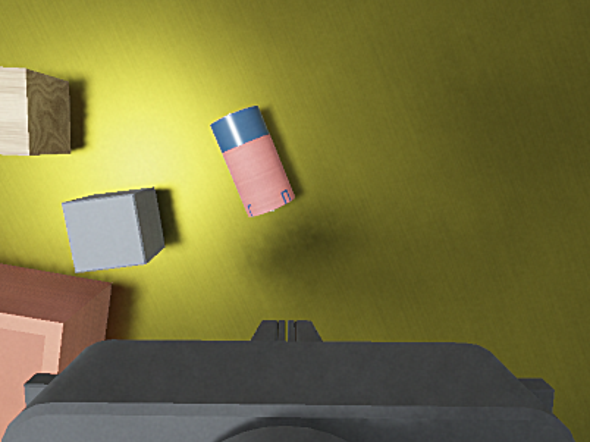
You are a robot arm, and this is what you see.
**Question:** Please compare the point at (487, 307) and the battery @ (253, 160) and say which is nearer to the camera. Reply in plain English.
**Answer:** Between the point at (487, 307) and the battery @ (253, 160), the one that comes first in depth is the battery @ (253, 160).

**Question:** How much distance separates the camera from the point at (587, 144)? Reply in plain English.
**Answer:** From the lens, the point at (587, 144) is about 227 mm away.

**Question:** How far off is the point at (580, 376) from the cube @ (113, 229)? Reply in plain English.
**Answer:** Measured point to point, the cube @ (113, 229) and the point at (580, 376) are 273 mm apart.

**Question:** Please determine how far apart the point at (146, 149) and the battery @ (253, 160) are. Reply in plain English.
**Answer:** The point at (146, 149) and the battery @ (253, 160) sit about 65 mm from each other.

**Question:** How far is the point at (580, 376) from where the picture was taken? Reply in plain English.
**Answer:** Relative to the camera, the point at (580, 376) sits at a depth of 252 mm.

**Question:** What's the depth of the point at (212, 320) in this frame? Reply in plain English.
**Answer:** Measured from the camera, the point at (212, 320) is 236 mm away.

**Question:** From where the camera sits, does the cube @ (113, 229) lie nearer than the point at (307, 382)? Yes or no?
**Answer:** No.

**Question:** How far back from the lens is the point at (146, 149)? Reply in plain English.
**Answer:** The estimated depth of the point at (146, 149) from the camera is 217 mm.

